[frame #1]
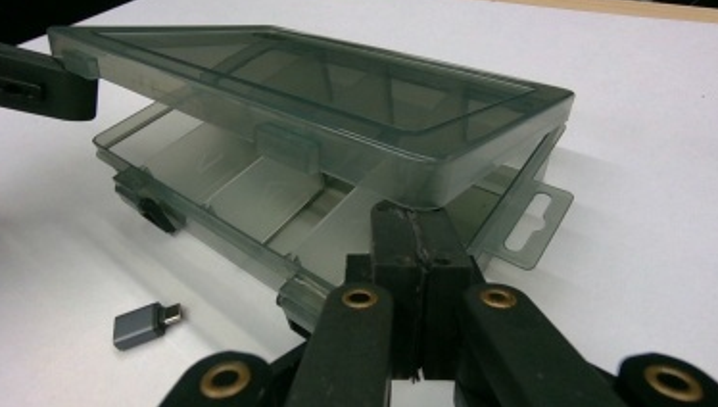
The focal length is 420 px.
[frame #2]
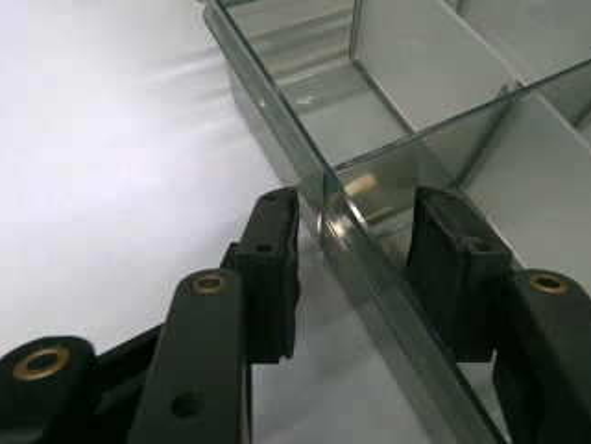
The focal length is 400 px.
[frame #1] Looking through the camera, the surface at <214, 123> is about 5.2 inches away.
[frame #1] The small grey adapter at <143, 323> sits 6.8 inches from the camera.
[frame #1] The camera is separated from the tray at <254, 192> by 7.5 inches.
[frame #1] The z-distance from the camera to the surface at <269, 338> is 6.6 inches.
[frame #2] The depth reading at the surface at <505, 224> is 4.1 inches.
